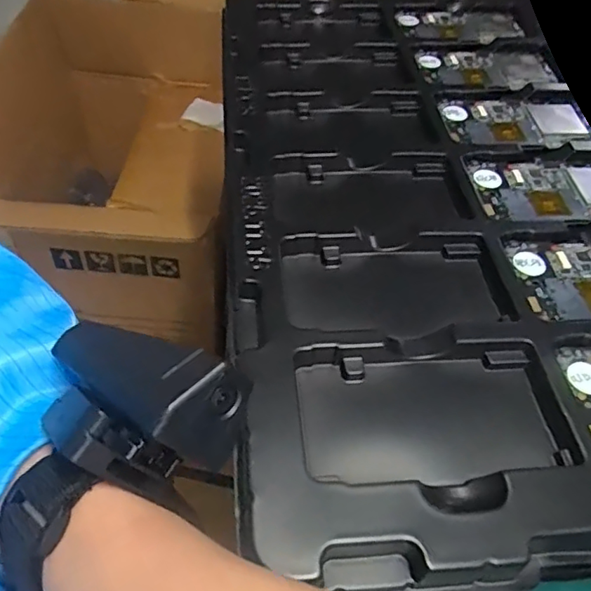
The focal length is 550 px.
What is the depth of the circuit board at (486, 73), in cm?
49.6
